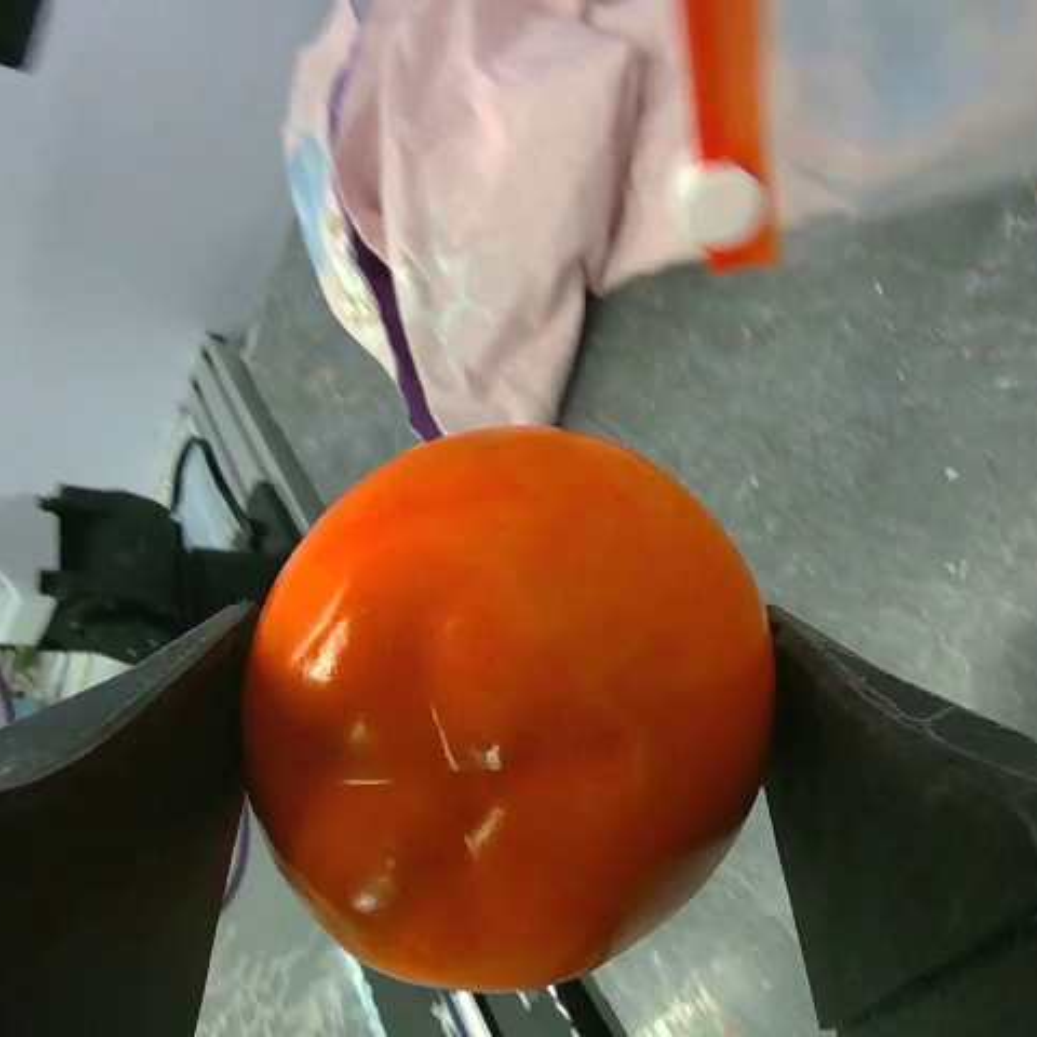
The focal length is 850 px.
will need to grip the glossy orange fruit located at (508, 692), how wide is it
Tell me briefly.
The true width of the glossy orange fruit located at (508, 692) is 7.5 centimetres.
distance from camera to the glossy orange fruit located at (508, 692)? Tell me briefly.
The glossy orange fruit located at (508, 692) lies at roughly 10.1 centimetres from the camera.
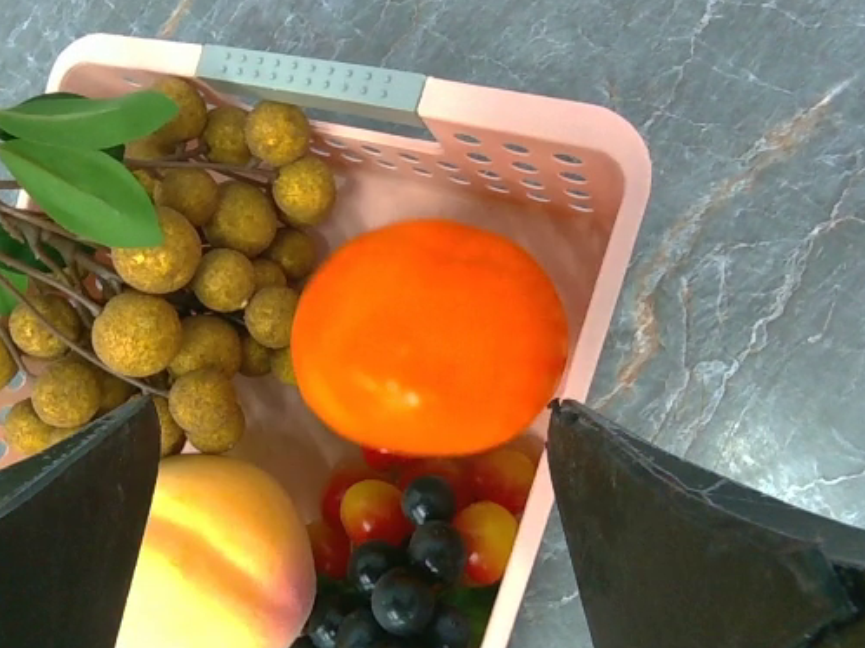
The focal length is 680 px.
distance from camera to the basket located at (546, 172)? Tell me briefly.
The basket located at (546, 172) lies at roughly 20.1 centimetres from the camera.
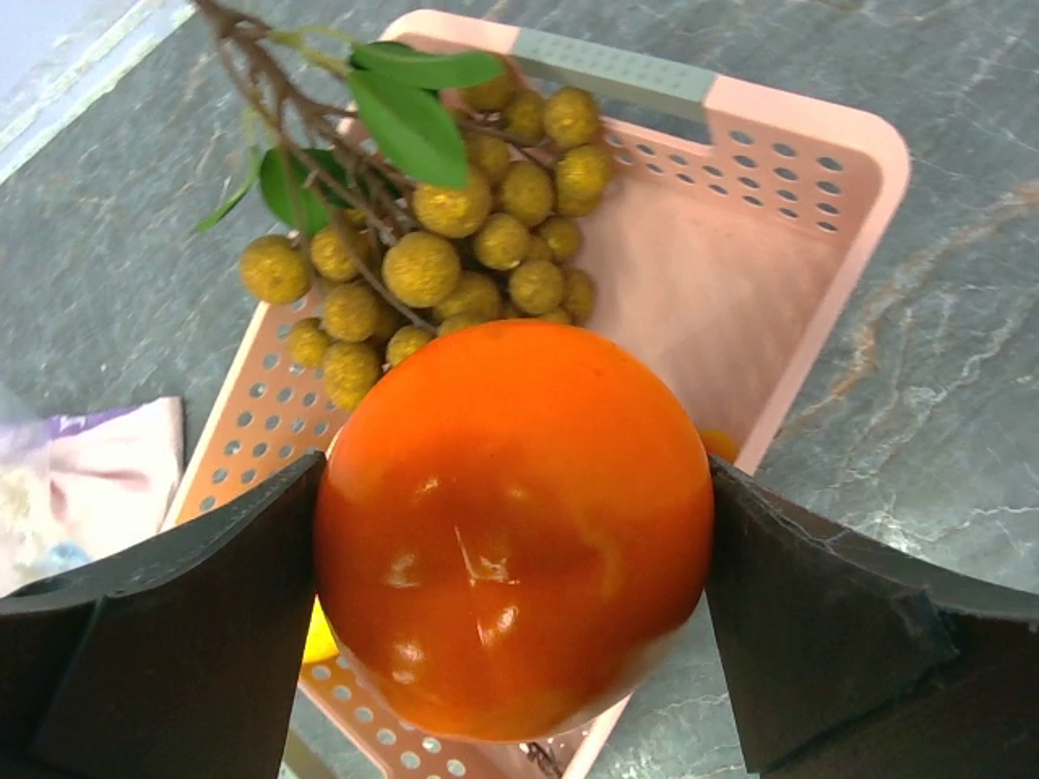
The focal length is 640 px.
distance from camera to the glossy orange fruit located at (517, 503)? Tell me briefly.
The glossy orange fruit located at (517, 503) lies at roughly 10.0 centimetres from the camera.
